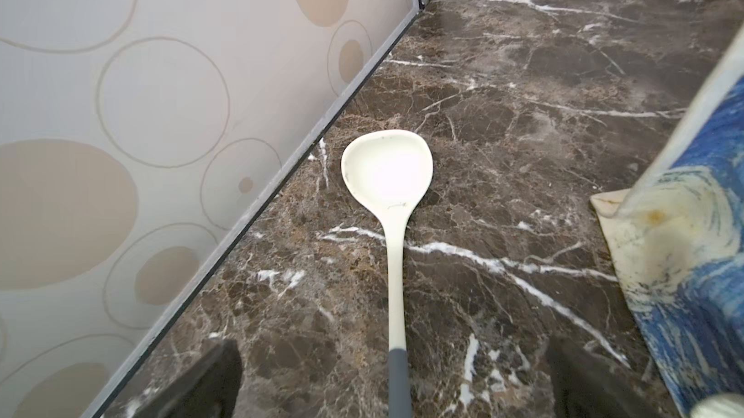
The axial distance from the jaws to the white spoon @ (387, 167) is 18.5 centimeters.
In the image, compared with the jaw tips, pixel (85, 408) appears lower.
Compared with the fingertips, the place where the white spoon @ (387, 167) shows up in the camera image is higher.
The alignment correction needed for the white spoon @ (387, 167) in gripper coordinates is 0.5 centimeters to the left and 2.3 centimeters down.
